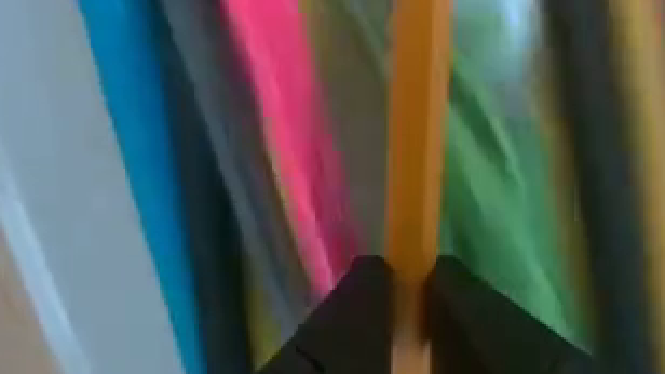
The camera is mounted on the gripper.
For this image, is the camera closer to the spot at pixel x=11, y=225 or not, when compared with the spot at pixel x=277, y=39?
no
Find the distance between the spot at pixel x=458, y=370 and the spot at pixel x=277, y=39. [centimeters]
7.3 centimeters
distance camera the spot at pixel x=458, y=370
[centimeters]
8.0 centimeters
